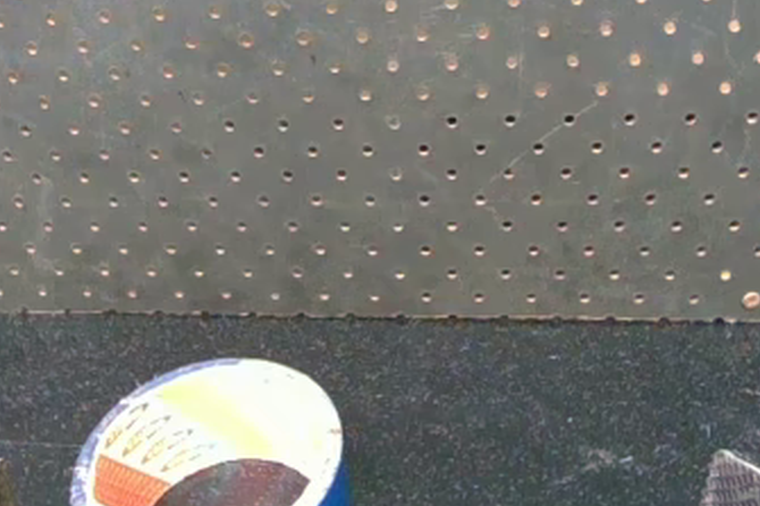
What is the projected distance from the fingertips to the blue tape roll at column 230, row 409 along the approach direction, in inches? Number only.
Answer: 5.5
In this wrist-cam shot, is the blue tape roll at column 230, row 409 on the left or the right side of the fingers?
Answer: left
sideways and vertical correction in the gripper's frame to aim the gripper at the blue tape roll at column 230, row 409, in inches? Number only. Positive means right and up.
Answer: -2.0, -4.5
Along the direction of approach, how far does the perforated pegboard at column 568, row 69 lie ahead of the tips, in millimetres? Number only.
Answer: 245
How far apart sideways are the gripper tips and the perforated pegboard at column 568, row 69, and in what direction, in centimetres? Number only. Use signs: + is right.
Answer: +8.5
